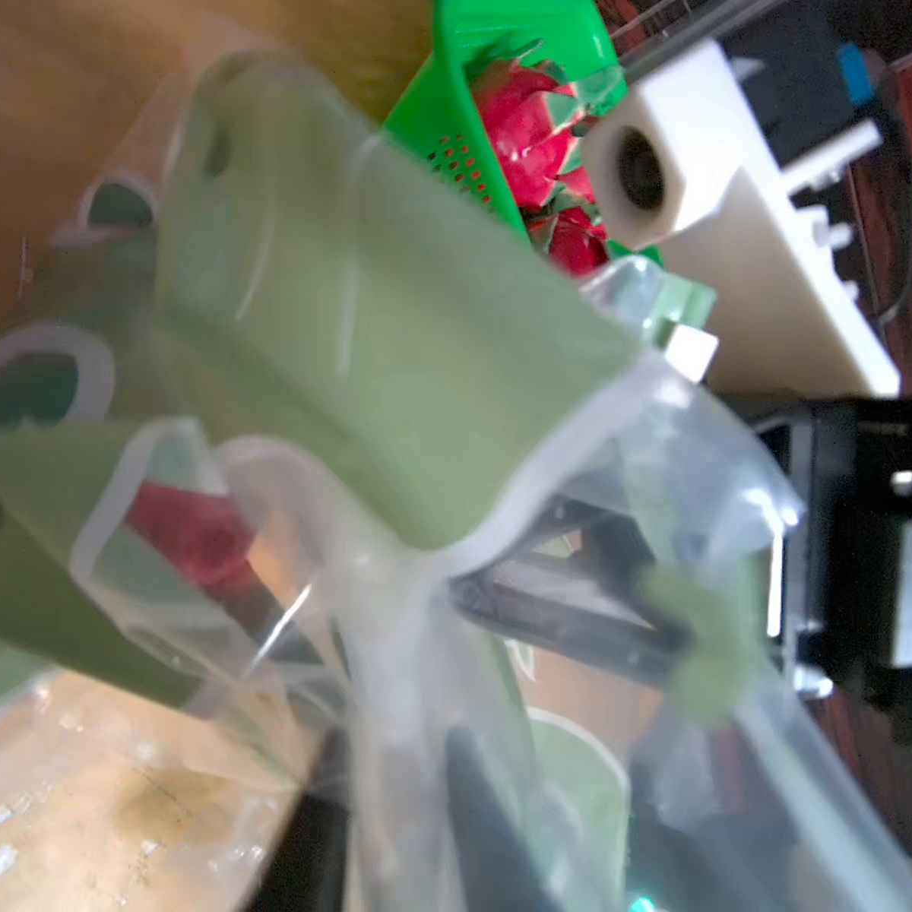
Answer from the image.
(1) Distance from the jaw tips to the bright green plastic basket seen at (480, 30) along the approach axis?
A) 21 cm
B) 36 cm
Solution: B
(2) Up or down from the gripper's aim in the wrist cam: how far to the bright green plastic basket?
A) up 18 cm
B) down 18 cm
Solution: A
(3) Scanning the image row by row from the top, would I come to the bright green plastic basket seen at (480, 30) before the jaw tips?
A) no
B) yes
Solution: B
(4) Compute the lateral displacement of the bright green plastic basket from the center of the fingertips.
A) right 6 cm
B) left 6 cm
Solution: A
